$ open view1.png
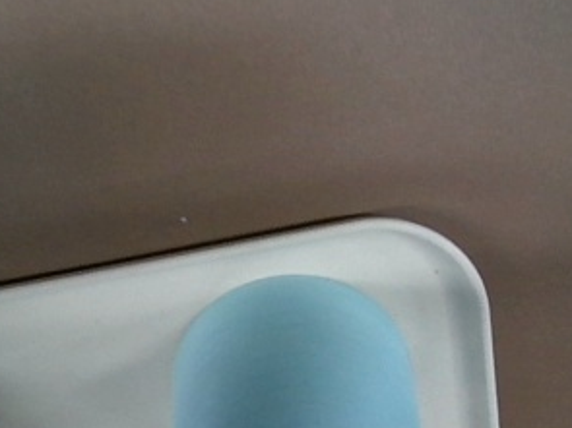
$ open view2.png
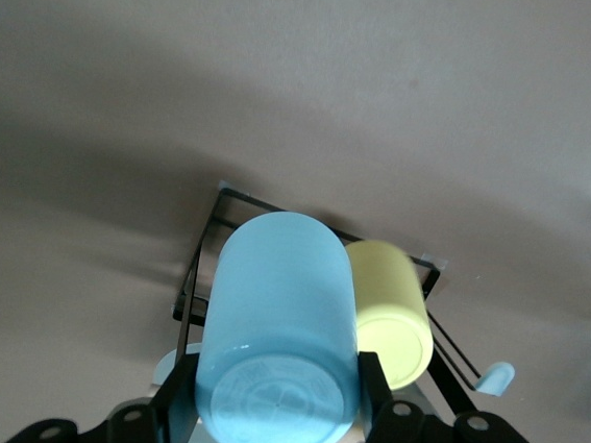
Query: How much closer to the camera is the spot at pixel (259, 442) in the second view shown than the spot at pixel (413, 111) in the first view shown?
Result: 8.0cm.
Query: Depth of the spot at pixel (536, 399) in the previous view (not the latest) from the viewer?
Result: 24.3cm.
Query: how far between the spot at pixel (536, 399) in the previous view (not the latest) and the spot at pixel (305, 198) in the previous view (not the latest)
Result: 10.4cm.
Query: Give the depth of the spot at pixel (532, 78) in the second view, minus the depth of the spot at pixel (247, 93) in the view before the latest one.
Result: 13.9cm.
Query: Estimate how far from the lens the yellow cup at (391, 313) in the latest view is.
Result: 23.5cm.
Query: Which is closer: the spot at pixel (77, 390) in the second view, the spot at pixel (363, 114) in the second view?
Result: The spot at pixel (363, 114) in the second view.
